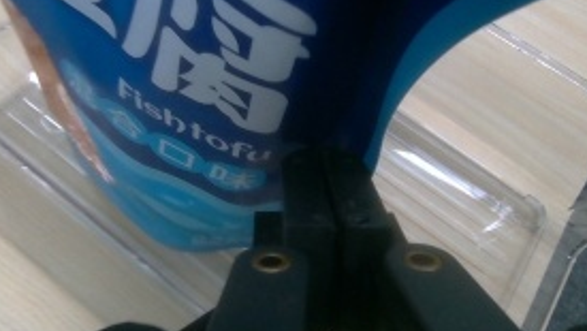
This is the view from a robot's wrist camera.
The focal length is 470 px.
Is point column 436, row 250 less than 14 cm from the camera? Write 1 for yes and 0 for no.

1

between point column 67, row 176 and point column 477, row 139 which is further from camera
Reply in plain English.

Of point column 67, row 176 and point column 477, row 139, the one with the larger depth is point column 477, row 139.

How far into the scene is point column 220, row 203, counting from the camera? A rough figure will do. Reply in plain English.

From where the picture was taken, point column 220, row 203 is about 14 cm away.

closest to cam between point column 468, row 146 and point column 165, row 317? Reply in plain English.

From the camera's viewpoint, the closer of point column 468, row 146 and point column 165, row 317 is point column 165, row 317.

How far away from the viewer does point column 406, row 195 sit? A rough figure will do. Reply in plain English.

In camera coordinates, point column 406, row 195 has a depth of 24 cm.

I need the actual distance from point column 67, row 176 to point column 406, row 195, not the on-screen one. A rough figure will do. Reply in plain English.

Taking depth into account, point column 67, row 176 and point column 406, row 195 are 16 cm apart.

